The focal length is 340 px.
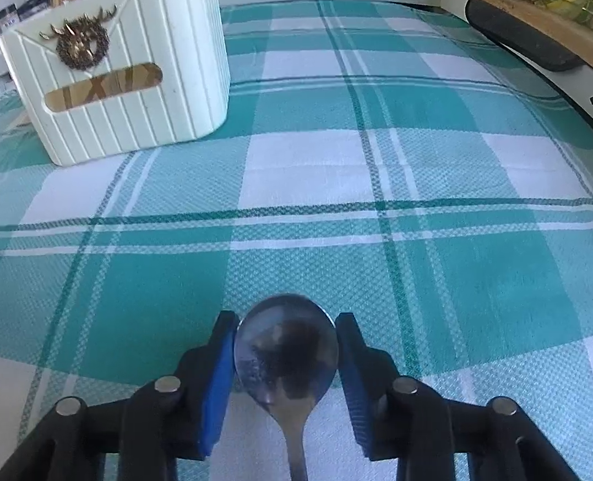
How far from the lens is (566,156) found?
211 mm

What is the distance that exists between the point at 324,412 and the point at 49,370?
12.9 centimetres

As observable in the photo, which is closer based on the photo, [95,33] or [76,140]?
[95,33]

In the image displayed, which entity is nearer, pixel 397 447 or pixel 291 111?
pixel 397 447

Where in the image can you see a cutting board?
[566,26]

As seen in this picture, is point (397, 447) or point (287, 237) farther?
point (287, 237)

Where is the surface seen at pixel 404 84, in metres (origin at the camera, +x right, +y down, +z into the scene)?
(0.101, -0.142, 0.276)

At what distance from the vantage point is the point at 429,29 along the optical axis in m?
0.409

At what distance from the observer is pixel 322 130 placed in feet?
0.755

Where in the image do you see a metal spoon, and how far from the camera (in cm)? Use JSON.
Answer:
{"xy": [285, 351], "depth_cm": 10.2}

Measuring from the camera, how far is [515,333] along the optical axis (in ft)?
0.423

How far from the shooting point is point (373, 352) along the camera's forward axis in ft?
0.304

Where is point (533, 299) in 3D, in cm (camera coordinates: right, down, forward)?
(12.0, 3.1, 13.8)

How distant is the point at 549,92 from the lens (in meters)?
0.289

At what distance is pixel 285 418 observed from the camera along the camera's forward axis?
9.9 cm

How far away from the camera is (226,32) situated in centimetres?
41.0

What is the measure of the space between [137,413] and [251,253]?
0.108 m

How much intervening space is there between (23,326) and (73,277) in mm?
43

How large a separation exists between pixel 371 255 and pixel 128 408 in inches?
5.00
